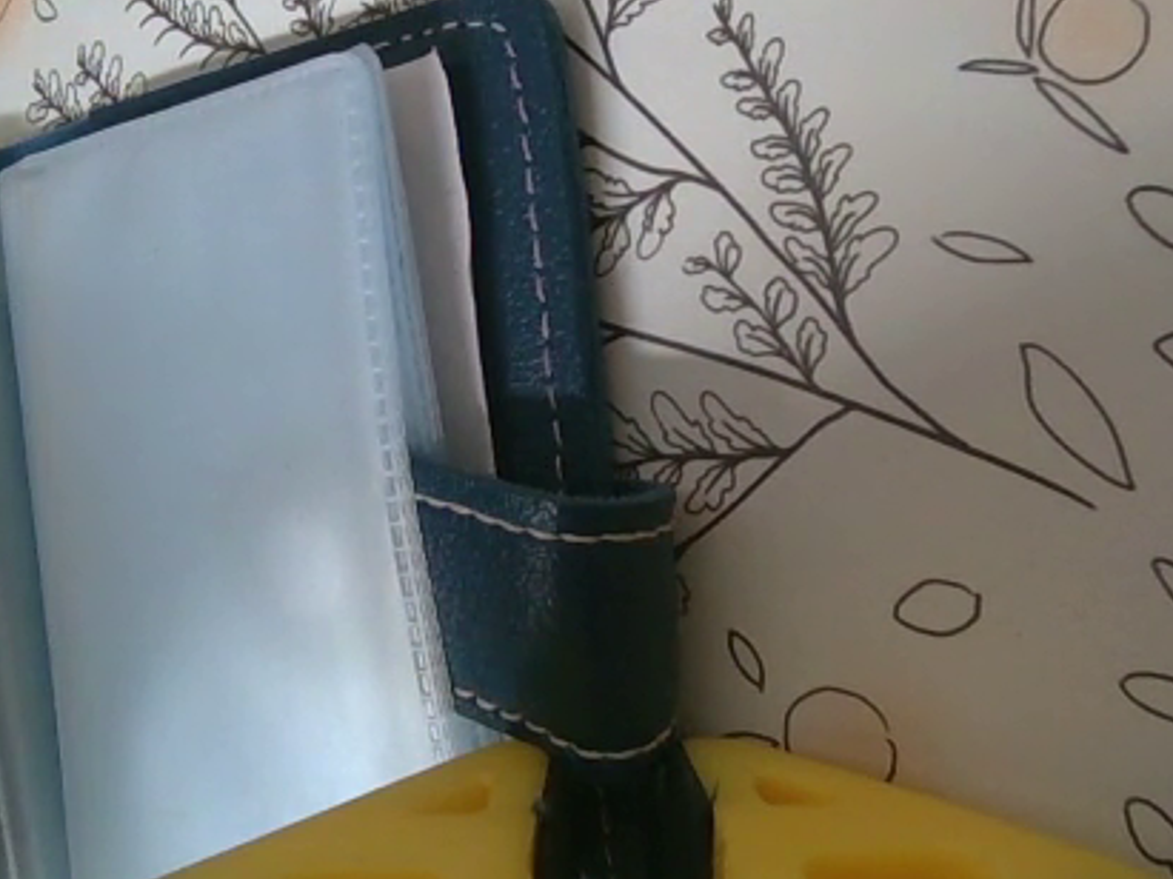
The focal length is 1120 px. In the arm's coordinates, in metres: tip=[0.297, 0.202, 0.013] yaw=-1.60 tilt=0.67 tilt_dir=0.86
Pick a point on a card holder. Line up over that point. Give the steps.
Card holder: at (535, 395)
Where the gripper would land: (624, 789)
Gap right in the image ~ -0.004 m
Gap up in the image ~ 0.033 m
Image right, in the arm's axes = (cos(yaw), sin(yaw)) = (cos(-1.60), sin(-1.60)) = (-0.029, -1.000)
Image up, in the arm's axes = (-sin(yaw), cos(yaw)) = (1.000, -0.029)
Move = gap right * image right + gap up * image up = -0.004 * (-0.029, -1.000) + 0.033 * (1.000, -0.029) = (0.033, 0.003) m
Goal = tip + move = (0.297, 0.202) + (0.033, 0.003) = (0.330, 0.205) m
Distance to move = sqrt(0.033**2 + 0.003**2) = 0.033 m
Lined up before the move (within 0.02 m)? 0.033 >= 0.02, so no
